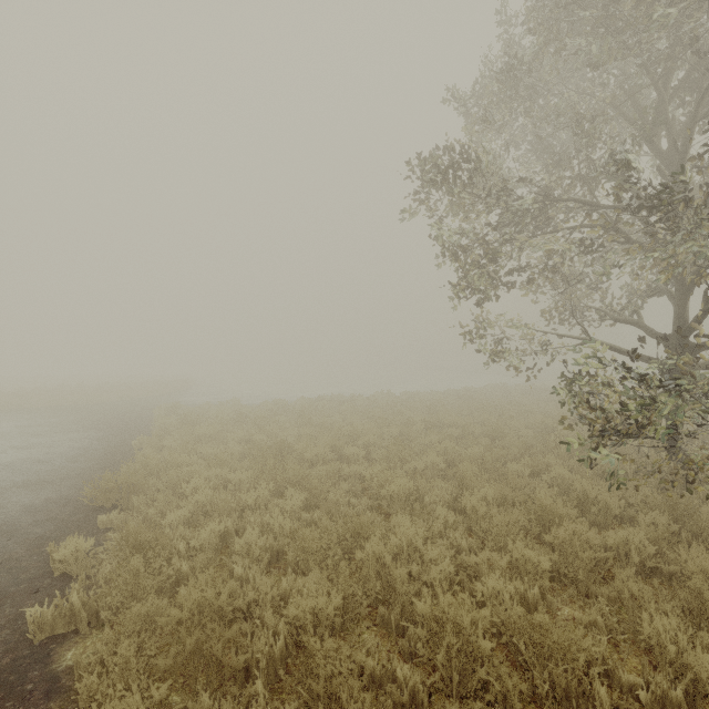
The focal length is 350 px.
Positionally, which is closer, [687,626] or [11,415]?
[687,626]

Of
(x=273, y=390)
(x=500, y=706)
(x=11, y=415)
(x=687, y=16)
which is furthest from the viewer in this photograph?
(x=273, y=390)

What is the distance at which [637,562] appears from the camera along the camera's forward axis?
14.0ft

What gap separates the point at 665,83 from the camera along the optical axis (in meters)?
7.32

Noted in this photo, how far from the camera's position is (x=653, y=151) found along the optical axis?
7918mm

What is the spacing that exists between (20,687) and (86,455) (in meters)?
8.54

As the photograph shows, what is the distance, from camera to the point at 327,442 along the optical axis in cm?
902

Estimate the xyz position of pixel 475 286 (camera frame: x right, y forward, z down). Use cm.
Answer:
(286, 834, -160)

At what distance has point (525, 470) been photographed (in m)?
7.39

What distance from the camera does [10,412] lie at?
58.3 ft

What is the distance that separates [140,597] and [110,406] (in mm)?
19932

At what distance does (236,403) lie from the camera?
57.8ft

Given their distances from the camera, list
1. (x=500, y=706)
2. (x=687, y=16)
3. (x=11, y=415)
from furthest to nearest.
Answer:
(x=11, y=415) → (x=687, y=16) → (x=500, y=706)

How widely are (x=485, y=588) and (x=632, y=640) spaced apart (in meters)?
1.48

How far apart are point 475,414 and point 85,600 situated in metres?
13.2

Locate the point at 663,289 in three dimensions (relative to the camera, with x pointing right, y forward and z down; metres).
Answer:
(6.98, 8.02, -1.47)

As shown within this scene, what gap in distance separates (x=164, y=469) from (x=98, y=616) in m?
4.11

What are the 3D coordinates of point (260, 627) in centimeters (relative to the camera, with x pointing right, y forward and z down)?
(-86, 324, 250)

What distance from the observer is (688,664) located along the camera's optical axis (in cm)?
288

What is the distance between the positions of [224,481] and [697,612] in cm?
694

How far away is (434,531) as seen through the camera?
15.6 ft

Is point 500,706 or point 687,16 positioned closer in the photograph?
point 500,706
